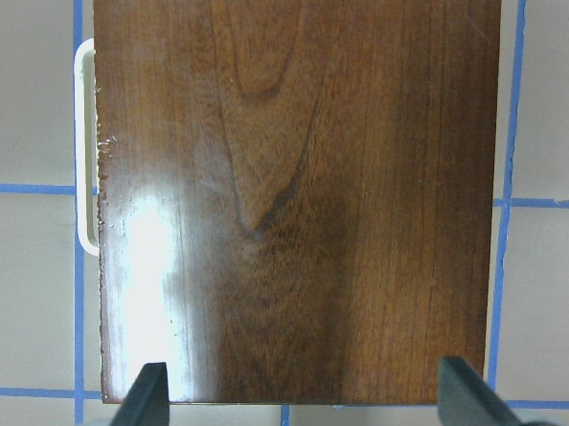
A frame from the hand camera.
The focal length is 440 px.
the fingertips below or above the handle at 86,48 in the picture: below
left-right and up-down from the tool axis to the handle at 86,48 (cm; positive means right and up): [-15.0, 16.0]
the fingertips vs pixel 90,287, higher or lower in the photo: lower
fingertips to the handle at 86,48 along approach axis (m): 0.196
